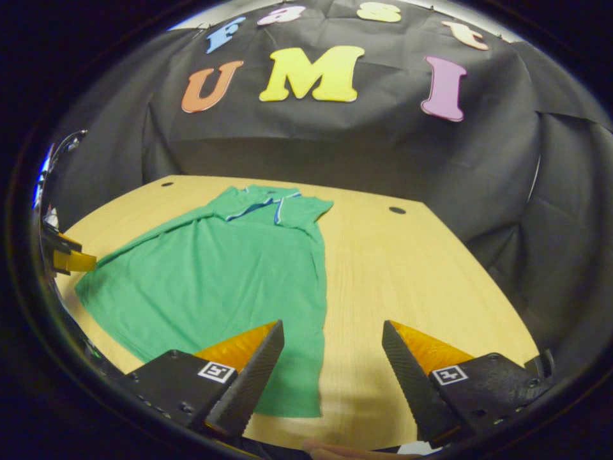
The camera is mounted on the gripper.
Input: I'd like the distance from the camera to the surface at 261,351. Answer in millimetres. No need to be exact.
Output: That's 97 mm.
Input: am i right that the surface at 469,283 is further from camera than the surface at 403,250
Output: No.
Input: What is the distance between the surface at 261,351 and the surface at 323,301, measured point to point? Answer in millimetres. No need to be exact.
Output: Straight line: 161 mm.
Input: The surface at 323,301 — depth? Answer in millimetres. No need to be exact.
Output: I'd say 249 mm.
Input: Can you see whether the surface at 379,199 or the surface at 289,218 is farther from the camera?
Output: the surface at 379,199
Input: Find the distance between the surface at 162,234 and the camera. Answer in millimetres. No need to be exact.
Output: About 356 mm.
